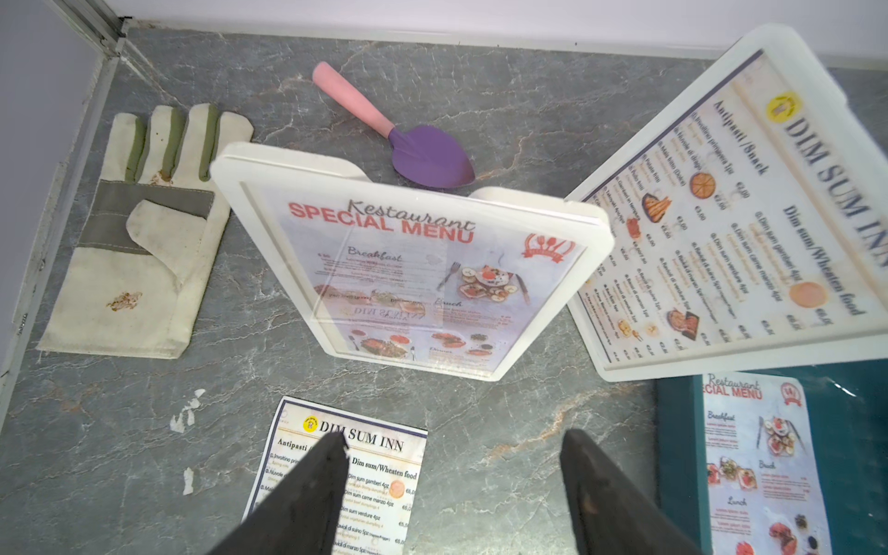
After exchanging the positions of the DIM SUM INN menu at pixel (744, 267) and the purple trowel, would the camera see the purple trowel as the nearer of the two?
(A) yes (B) no
A
If you traced a finger across the picture starting from its left side, would it hit the work glove after the DIM SUM INN menu?
(A) yes (B) no
B
Turn the picture a quarter turn counterclockwise: would the DIM SUM INN menu be below or above the purple trowel?
(A) above (B) below
A
Seen from the camera, to align the gripper with the work glove, should I move the gripper right or left?
(A) right (B) left
B
Someone ordered these by distance from the lens, farthest first: the work glove, then the DIM SUM INN menu. Is that correct or wrong?
(A) correct (B) wrong
A
